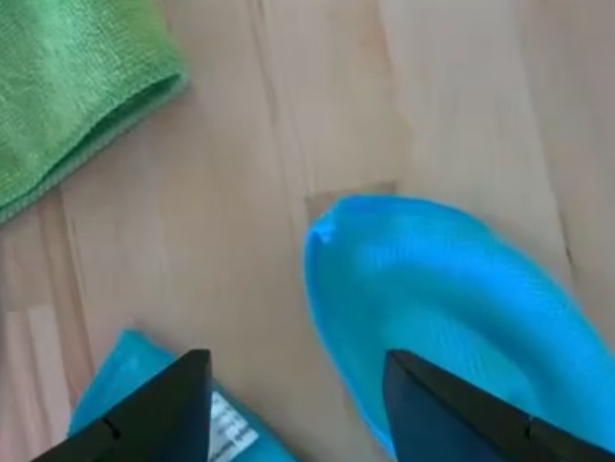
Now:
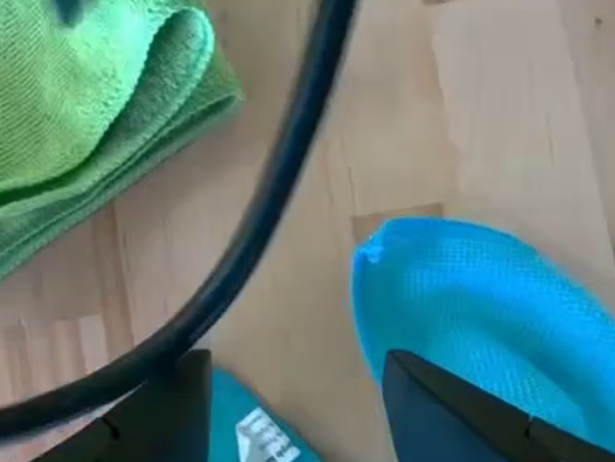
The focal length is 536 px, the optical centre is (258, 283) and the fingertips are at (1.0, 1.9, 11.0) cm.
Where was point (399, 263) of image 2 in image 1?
[352, 241]
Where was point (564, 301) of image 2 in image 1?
[515, 276]
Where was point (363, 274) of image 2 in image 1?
[316, 254]
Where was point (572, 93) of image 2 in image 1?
[519, 68]
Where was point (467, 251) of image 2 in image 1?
[420, 228]
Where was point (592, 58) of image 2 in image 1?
[536, 32]
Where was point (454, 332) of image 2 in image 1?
[407, 310]
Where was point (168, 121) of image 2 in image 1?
[114, 102]
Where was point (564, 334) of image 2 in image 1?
[516, 308]
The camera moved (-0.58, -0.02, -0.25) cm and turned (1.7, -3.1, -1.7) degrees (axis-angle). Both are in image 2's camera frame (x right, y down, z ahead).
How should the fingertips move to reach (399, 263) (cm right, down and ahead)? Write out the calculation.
In image 1: (352, 241)
Lens distortion: small, but the parallax is too slight for a reliable depth
Depth by eye ≈ 16.2 cm
Right of the camera = (x - centre x) * depth / focal length = (399 - 258) * 16.2 / 536 = 4.3 cm
Down from the camera = (y - centre y) * depth / focal length = (263 - 283) * 16.2 / 536 = -0.6 cm
From the fingertips = (right, down, depth) - fingertips = (4.3, -0.6, 16.2) - (1.0, 1.9, 11.0) = (3.3, -2.5, 5.2) cm
If I closed now, would that point be between the fingertips? no
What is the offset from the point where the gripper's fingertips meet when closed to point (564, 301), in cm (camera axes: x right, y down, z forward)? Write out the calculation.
In image 1: (515, 276)
Lens distortion: small, but the parallax is too slight for a reliable depth
Depth by eye ≈ 15.5 cm
Right of the camera ≈ 9.0 cm
Down from the camera ≈ 0.5 cm
From the fingertips = (right, down, depth) - fingertips = (9.0, 0.5, 15.5) - (1.0, 1.9, 11.0) = (8.0, -1.4, 4.5) cm
If I closed now, would that point be between the fingertips? no
